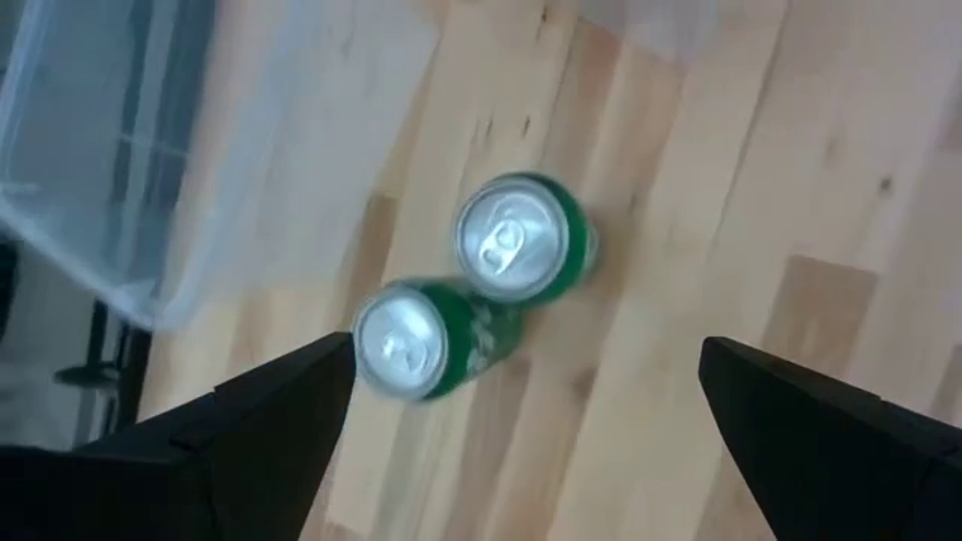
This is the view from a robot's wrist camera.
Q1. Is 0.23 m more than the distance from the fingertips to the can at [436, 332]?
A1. yes

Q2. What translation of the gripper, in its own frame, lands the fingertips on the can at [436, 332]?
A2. 0.033 m left, 0.048 m down and 0.109 m forward

